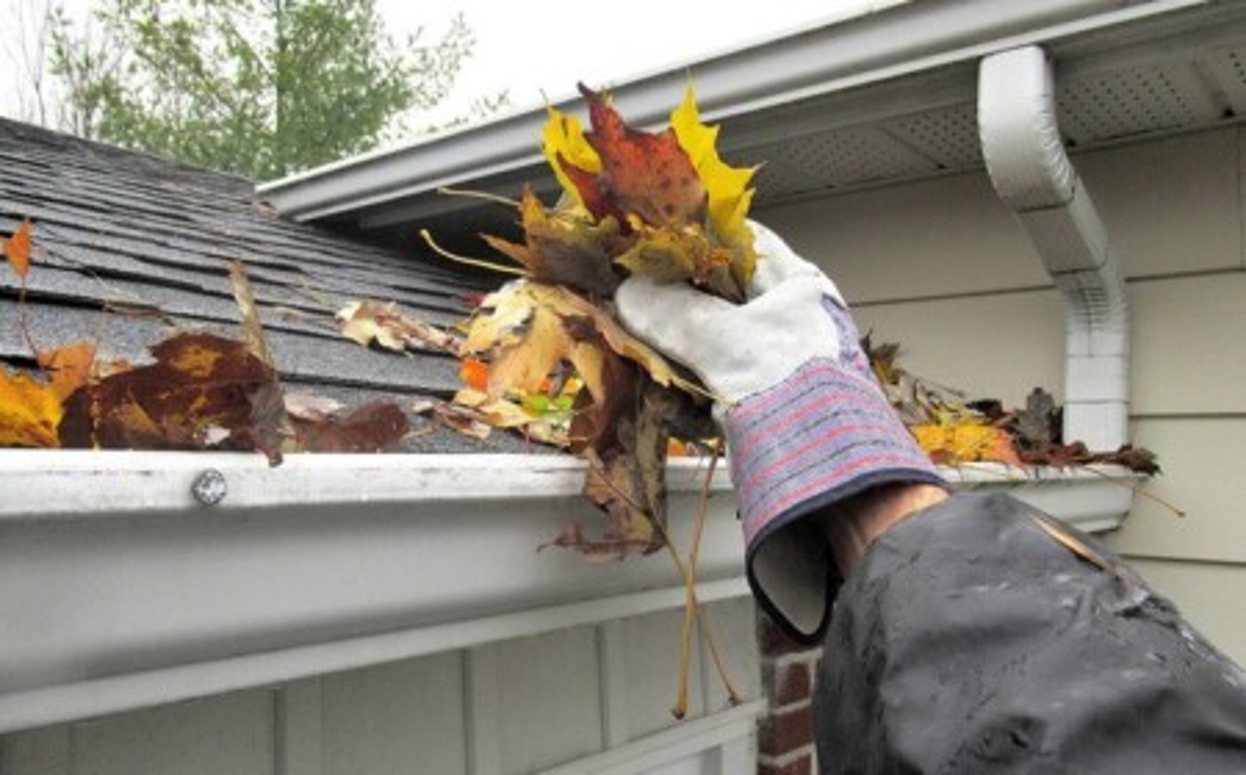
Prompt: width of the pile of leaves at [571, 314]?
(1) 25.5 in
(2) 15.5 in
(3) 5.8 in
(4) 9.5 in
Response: (3)

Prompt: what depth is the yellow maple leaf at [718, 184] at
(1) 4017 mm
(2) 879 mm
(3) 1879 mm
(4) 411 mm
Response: (2)

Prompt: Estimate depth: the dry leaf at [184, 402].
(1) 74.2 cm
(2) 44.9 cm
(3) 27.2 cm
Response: (1)

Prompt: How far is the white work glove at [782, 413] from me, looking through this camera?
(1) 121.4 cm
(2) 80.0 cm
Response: (2)

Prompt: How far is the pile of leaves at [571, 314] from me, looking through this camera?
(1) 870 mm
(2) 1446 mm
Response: (1)

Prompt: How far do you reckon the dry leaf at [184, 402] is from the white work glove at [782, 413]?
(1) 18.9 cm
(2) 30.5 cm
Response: (2)

